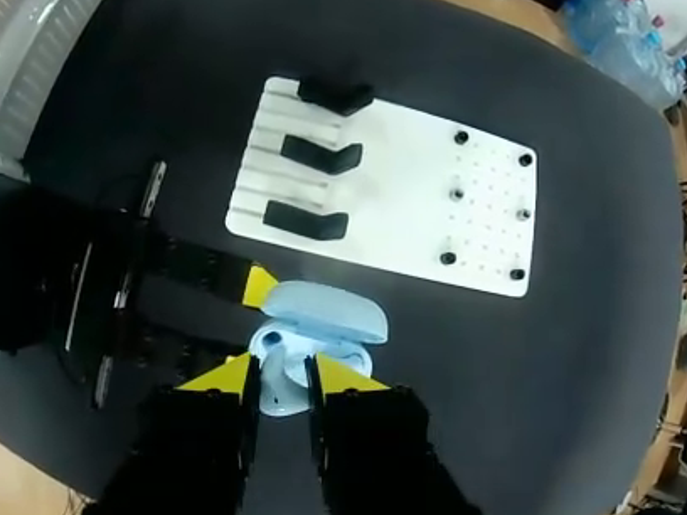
Please report the distance between the lens and the surface at column 364, row 162. Measure in inches.

12.4 inches

What distance separates the white board located at column 453, row 197 from the camera, in inches?

12.6 inches

At what distance from the camera does the surface at column 433, row 216 appear, in inches?

12.6 inches

